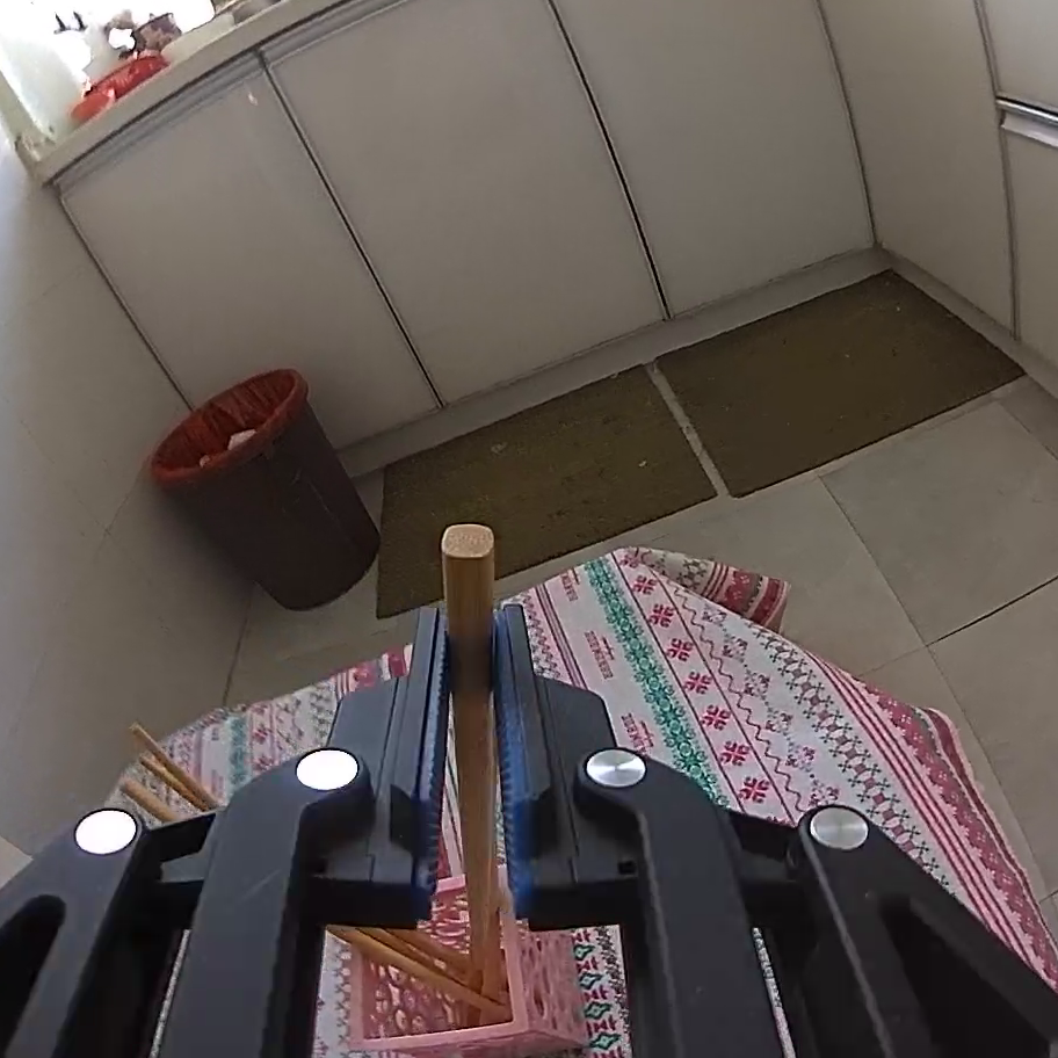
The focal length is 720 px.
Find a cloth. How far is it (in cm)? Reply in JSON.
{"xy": [674, 639], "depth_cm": 44.6}
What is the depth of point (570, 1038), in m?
0.24
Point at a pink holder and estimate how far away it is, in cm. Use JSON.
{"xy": [404, 1016], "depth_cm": 24.3}
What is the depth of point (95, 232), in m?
0.99
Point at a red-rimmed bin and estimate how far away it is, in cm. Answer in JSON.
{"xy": [249, 461], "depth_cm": 91.8}
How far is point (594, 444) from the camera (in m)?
1.10
